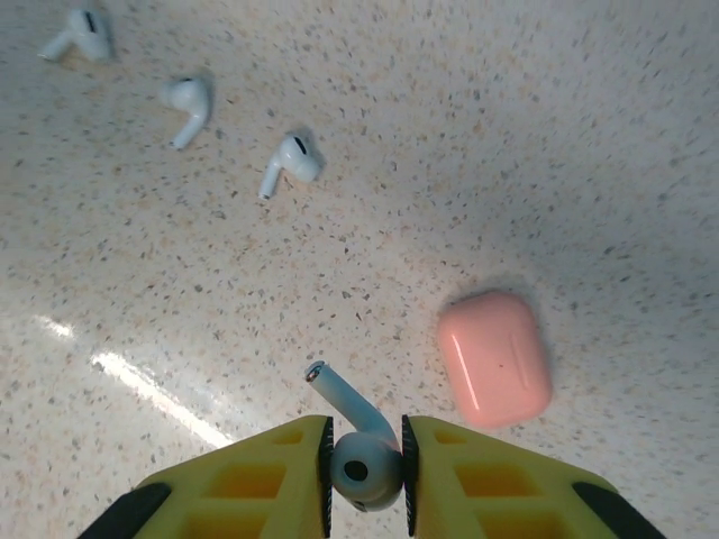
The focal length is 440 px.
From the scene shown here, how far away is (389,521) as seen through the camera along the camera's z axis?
0.215 metres

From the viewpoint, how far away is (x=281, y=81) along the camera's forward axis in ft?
0.682

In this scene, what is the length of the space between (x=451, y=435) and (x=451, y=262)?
0.139 m

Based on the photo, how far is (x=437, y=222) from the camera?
0.210m

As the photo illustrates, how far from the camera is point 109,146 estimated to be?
0.208 meters

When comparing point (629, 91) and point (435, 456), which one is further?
point (629, 91)

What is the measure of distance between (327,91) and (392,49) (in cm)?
3.7

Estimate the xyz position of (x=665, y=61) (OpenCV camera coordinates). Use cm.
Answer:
(14.6, -10.2, 20.9)

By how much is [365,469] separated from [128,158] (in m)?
0.191

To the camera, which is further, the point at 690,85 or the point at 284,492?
the point at 690,85

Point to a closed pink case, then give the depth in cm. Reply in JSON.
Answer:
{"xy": [495, 357], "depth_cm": 19.1}

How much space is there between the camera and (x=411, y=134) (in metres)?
0.209

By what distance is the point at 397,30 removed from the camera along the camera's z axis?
0.207 metres

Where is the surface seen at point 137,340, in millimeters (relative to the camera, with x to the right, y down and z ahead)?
(-108, 32, 211)

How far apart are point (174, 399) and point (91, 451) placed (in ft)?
0.161

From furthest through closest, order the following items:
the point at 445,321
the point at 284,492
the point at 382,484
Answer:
the point at 445,321 > the point at 382,484 > the point at 284,492

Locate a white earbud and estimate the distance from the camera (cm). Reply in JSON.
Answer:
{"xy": [360, 455], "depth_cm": 8.4}

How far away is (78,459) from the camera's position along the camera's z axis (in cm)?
21.3

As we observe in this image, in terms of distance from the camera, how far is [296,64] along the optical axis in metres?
0.208
